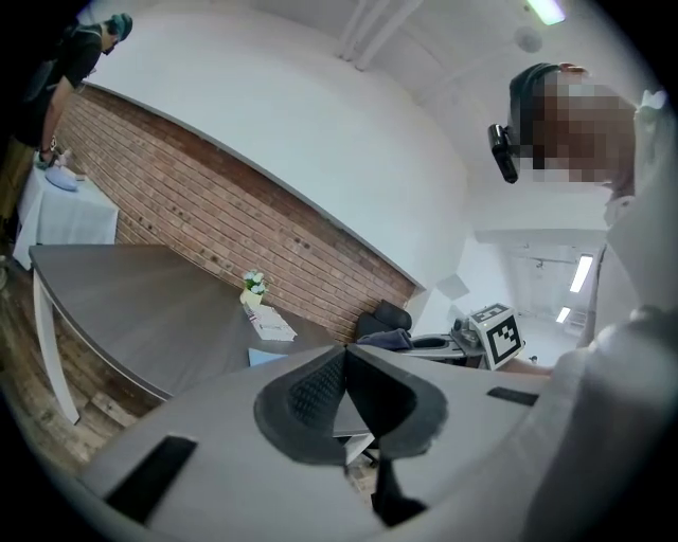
Which is closer to where the photo was taken from, point (317, 291) or point (455, 138)?
a: point (317, 291) b: point (455, 138)
=> a: point (317, 291)
what is distance of point (385, 163) to the camera
a: 40.9 inches b: 20.0 inches c: 83.5 inches d: 170.5 inches
=> a: 40.9 inches
What depth does the camera see point (260, 223) at?
a: 35.1 inches b: 7.7 inches c: 12.8 inches d: 21.2 inches
=> a: 35.1 inches
Is point (484, 269) further away from the camera than point (327, 150)?
a: Yes b: No
=> a: Yes
what depth is point (427, 157) at
a: 23.4 inches b: 33.3 inches c: 47.5 inches
=> c: 47.5 inches
Find the real distance, not the image one, between point (385, 163) and point (484, 269).
a: 38.9 inches b: 101.1 inches c: 24.1 inches d: 62.7 inches
=> d: 62.7 inches
